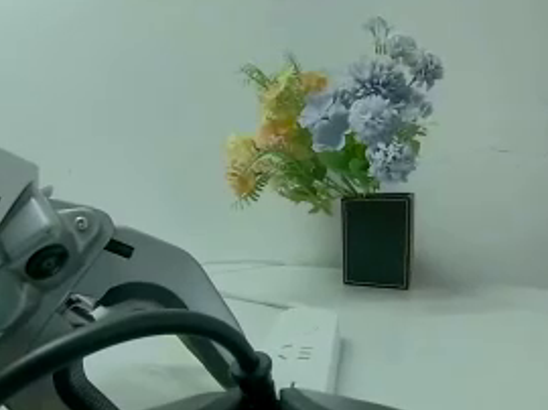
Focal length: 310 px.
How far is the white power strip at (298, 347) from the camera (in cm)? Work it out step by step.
Real size ≈ 5.6 cm
Edges: (265, 345), (339, 351)
Apparent size = sqrt((339 - 265)^2 + (351 - 345)^2) = 74 px
Depth = focal length * real size / apparent size = 310 * 5.6 / 74 = 23.5 cm
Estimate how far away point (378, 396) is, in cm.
19.9
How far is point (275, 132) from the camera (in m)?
0.338
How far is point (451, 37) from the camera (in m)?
0.405
